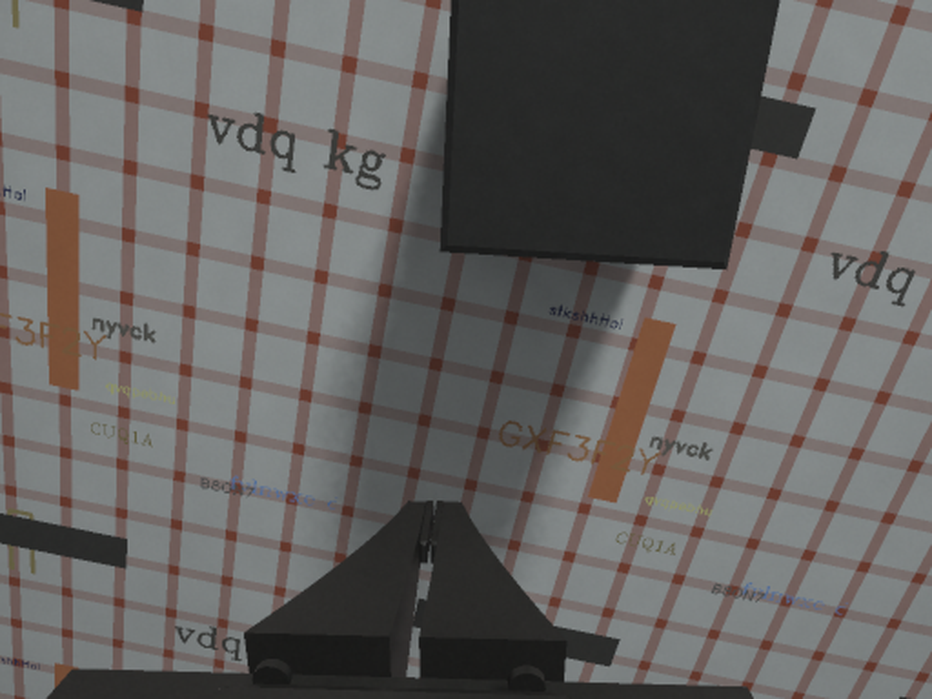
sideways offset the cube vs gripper About 2.9 cm to the right.
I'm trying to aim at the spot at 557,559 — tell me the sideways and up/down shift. I'd say 3.4 cm to the right and 2.9 cm down.
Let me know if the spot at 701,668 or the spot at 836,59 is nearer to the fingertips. the spot at 701,668
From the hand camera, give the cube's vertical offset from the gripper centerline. Just 8.4 cm up.
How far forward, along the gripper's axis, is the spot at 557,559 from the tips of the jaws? Around 2.0 cm to go.
